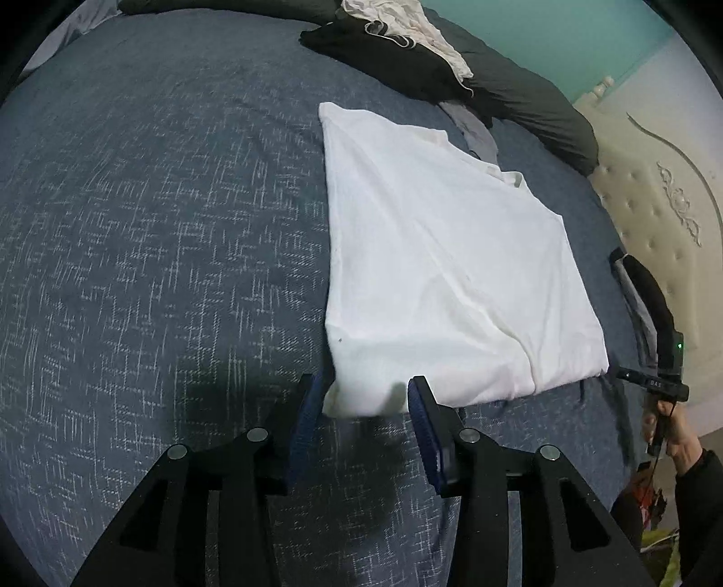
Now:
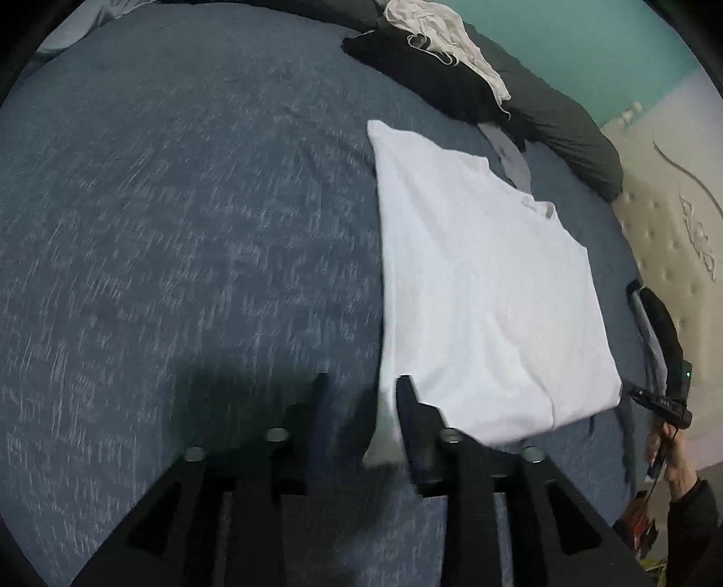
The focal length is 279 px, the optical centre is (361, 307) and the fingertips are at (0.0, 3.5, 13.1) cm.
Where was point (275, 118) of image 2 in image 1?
[226, 110]
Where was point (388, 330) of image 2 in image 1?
[334, 288]
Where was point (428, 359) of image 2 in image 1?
[379, 318]
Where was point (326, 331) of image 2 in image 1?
[270, 297]
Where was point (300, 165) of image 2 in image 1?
[248, 148]
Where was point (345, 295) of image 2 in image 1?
[289, 261]
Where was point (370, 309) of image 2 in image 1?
[316, 274]
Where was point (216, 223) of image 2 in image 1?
[166, 207]
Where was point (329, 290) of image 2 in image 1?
[273, 257]
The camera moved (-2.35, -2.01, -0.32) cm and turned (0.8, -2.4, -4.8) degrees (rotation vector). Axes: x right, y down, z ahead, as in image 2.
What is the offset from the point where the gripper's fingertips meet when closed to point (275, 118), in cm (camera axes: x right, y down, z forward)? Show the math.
In image 1: (226, 110)
Lens distortion: too large to triangulate
Depth by eye ≈ 19.1 cm
Right of the camera ≈ -7.4 cm
Down from the camera ≈ -16.3 cm
From the fingertips = (right, down, depth) − fingertips = (-7.4, -16.3, 19.1) − (0.0, 3.5, 13.1) = (-7.4, -19.8, 6.0) cm
Would the fingertips close on that exact spot? no
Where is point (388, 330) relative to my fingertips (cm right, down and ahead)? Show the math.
In image 1: (334, 288)
Lens distortion: small
Corrected for the turn = (334, 288) rotated by (-0.8, 2.4, 4.8) degrees = (347, 290)
Disparity in x = 347 − 388 = -41 px
Pixels from centre = 347 − 361 = -14 px
Depth = (focal length × move right − pixels from centre × move ahead) ÷ disparity = (279 × (-2.35) − (-14) × (-0.32)) ÷ (-41) = (-655.65 − 4.48) ÷ (-41) = -660.13 ÷ (-41) = 16.1 cm
Right of the camera = (x − centre x) × depth ÷ focal length = (388 − 361) × 16.1 ÷ 279 = 1.6 cm
Down from the camera = (y − centre y) × depth ÷ focal length = (330 − 307) × 16.1 ÷ 279 = 1.3 cm
From the fingertips = (right, down, depth) − fingertips = (1.6, 1.3, 16.1) − (0.0, 3.5, 13.1) = (1.6, -2.2, 3.0) cm
Would the fingertips close on that exact spot? no
